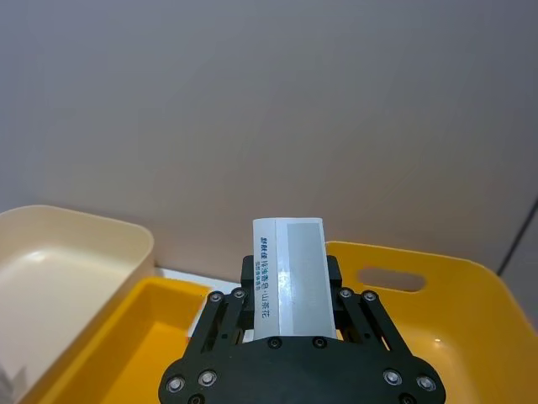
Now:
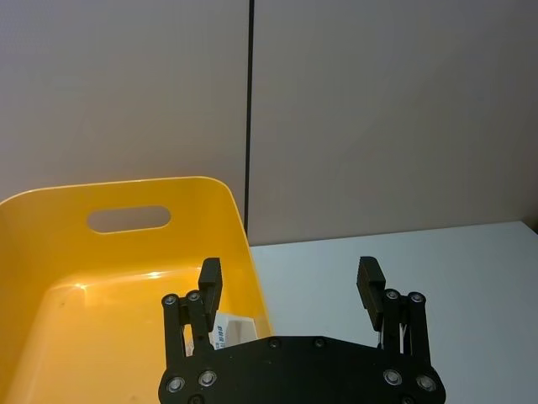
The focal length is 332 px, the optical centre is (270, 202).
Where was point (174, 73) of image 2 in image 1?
[485, 176]
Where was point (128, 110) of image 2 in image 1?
[430, 197]
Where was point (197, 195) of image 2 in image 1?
[462, 276]
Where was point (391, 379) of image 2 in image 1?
on the gripper
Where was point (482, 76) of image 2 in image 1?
out of view
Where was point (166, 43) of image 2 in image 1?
[489, 154]
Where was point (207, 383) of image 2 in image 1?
on the gripper
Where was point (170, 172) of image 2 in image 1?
[439, 250]
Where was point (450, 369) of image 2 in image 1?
out of view
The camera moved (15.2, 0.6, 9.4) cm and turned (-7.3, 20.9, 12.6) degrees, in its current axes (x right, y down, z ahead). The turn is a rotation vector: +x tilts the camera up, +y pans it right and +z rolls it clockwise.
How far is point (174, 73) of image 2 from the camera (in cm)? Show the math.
In image 1: (485, 176)
Lens distortion: small
With the camera's turn undone = (485, 176) rotated by (7.3, -20.9, -12.6) degrees = (331, 111)
Parallax in x = 331 - 174 = 157 px
Pixels from centre = 331 - 270 = 61 px
Depth = (focal length * move right - pixels from centre * move ahead) / parallax = (332 * 15.2 - 61 * 9.4) / 157 = (5046.4 - 573.4) / 157 = 4473 / 157 = 28.5 cm
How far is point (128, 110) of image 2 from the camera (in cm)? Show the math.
In image 1: (430, 197)
Lens distortion: small
With the camera's turn undone = (430, 197) rotated by (7.3, -20.9, -12.6) degrees = (291, 137)
Parallax in x = 291 - 128 = 163 px
Pixels from centre = 291 - 270 = 21 px
Depth = (focal length * move right - pixels from centre * move ahead) / parallax = (332 * 15.2 - 21 * 9.4) / 163 = (5046.4 - 197.4) / 163 = 4849 / 163 = 29.7 cm
